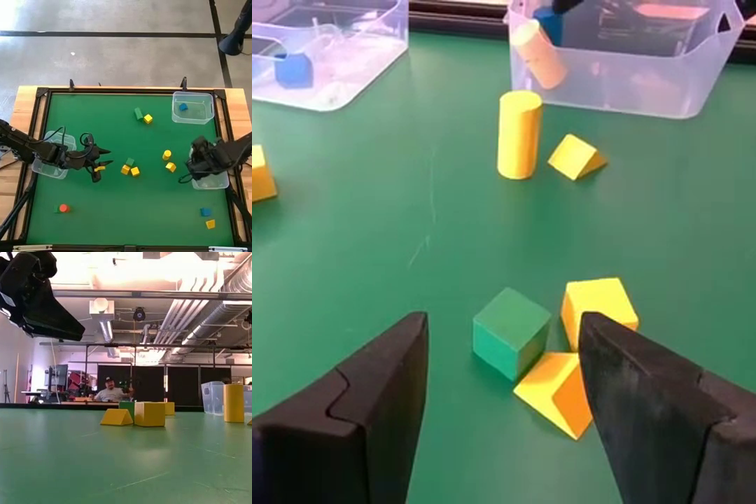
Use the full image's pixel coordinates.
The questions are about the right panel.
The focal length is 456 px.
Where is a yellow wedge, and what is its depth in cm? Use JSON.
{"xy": [556, 395], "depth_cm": 21.5}
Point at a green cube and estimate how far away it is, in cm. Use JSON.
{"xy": [510, 332], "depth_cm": 22.5}
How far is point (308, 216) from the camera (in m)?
0.337
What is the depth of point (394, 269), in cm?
29.9
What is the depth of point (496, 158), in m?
0.381
